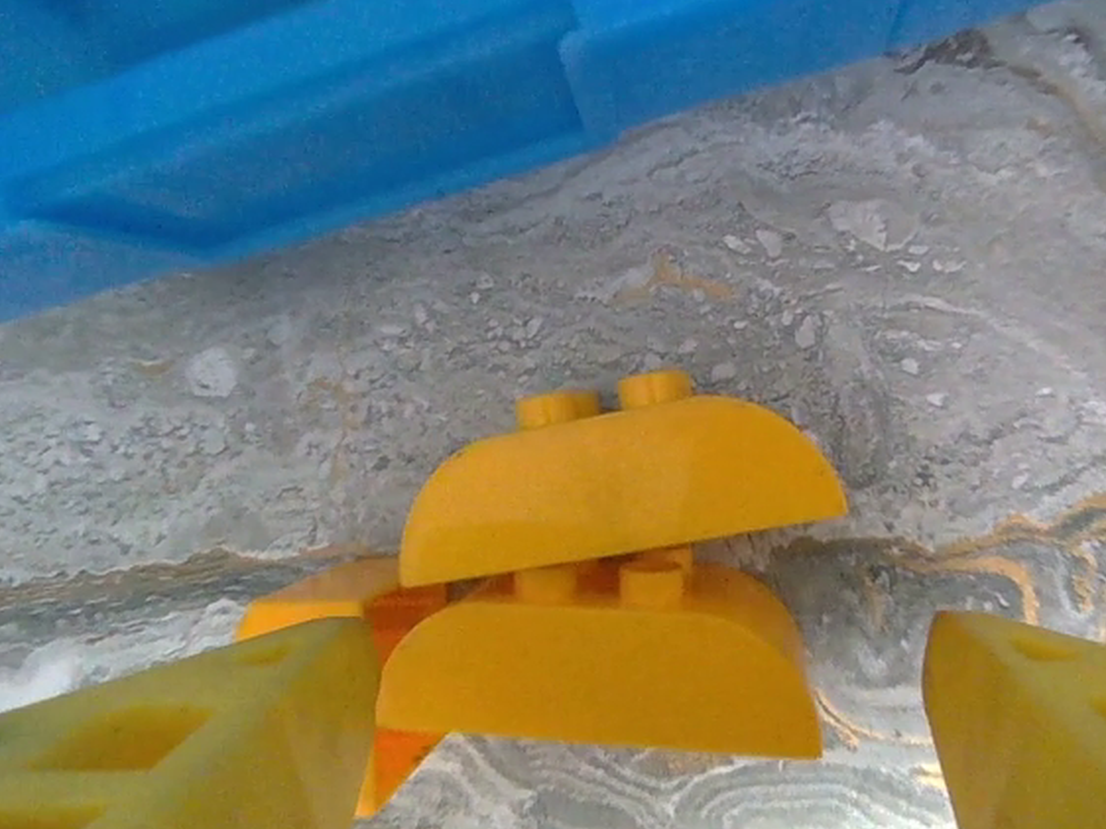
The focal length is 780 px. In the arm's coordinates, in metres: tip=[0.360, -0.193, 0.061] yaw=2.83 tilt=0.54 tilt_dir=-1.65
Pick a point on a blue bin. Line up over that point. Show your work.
Blue bin: at (489, 54)
Spot straight below the gripper: (659, 630)
Gap right in the image ≈ -0.015 m
Gap up in the image ≈ 0.071 m
Image right, in the arm's axes = (cos(yaw), sin(yaw)) = (cos(2.83), sin(2.83)) = (-0.952, 0.307)
Image up, in the arm's axes = (-sin(yaw), cos(yaw)) = (-0.307, -0.952)
Move = gap right × image right + gap up × image up = -0.015 × (-0.952, 0.307) + 0.071 × (-0.307, -0.952) = (-0.008, -0.072) m
Target = tip + move = (0.360, -0.193) + (-0.008, -0.072) = (0.352, -0.265) m
Length of the move = √((-0.008)² + (-0.072)²) = 0.072 m
Lined up to begin with (within 0.02 m)? 0.072 ≥ 0.02, so no
